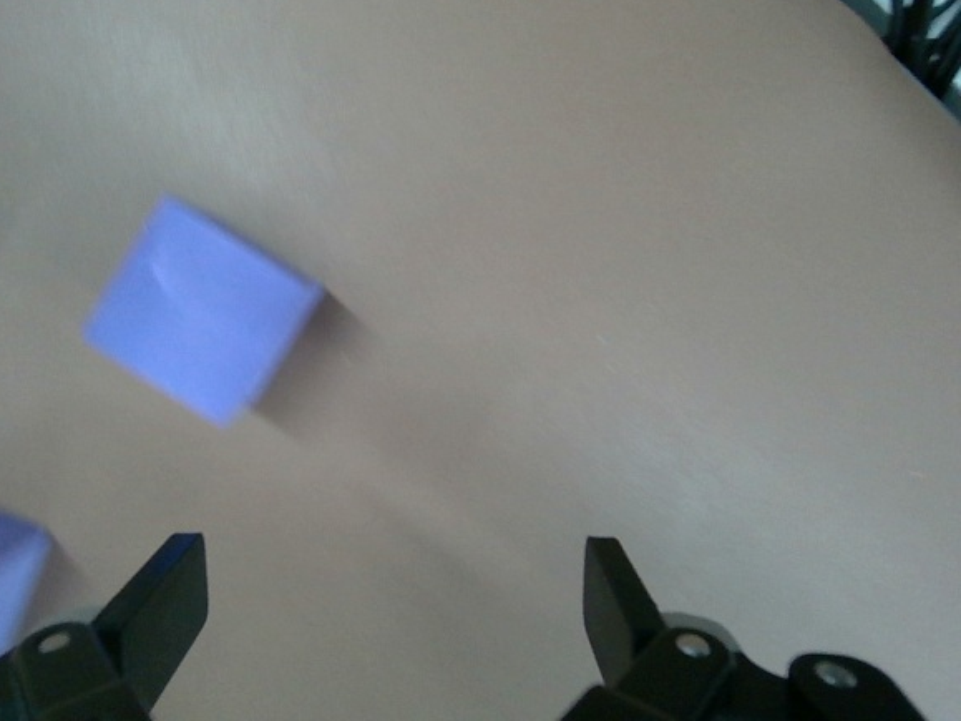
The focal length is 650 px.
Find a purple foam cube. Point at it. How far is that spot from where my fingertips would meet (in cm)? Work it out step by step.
Where the fingertips would meet: pixel (394, 572), depth ≈ 16.4 cm
Purple foam cube: pixel (200, 313), depth ≈ 22.8 cm
Ahead = object depth - fingertip depth = 22.8 - 16.4 = 6.4 cm
Right of the fingertips ≈ -7.3 cm
Down from the fingertips ≈ -6.8 cm
Distance = sqrt(ahead^2 + right^2 + down^2) = sqrt(6.4^2 + (-7.3)^2 + (-6.8)^2) = 11.9 cm
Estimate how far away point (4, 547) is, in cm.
26.9
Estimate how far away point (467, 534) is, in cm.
30.4
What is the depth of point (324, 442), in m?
0.296
